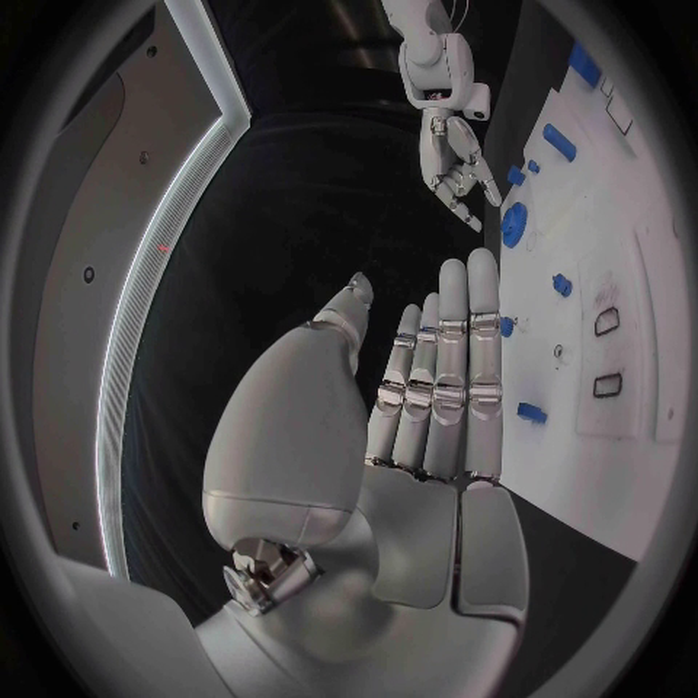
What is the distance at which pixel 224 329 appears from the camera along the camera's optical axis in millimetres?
677

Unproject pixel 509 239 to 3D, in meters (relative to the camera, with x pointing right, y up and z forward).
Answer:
(0.239, 0.136, 0.223)

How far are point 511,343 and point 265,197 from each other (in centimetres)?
99.9

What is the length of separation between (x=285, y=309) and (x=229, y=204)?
0.653 meters

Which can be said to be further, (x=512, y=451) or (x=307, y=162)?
(x=307, y=162)

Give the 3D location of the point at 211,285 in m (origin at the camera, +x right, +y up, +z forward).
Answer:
(-0.616, 0.229, 0.720)

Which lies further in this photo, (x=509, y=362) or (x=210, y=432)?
(x=210, y=432)

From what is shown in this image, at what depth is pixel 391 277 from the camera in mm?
629

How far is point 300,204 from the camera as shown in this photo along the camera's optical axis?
28.37 inches

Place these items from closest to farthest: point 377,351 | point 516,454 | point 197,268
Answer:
point 516,454 → point 377,351 → point 197,268

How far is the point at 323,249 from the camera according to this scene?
26.45 inches

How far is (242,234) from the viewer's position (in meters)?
0.740

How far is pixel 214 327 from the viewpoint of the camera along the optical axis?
0.685 meters

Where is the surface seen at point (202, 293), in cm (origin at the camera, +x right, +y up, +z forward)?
(-66.8, 20.8, 72.2)

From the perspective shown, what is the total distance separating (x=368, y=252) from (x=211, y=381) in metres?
0.710

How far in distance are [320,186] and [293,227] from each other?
196mm

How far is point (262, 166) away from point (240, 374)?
2.861ft

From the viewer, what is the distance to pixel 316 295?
648 mm

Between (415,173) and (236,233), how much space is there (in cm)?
81.1

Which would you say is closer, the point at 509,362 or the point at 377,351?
the point at 509,362

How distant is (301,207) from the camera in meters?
0.717

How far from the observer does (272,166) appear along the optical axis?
79.6 centimetres

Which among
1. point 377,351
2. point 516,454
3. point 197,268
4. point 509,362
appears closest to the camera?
point 516,454
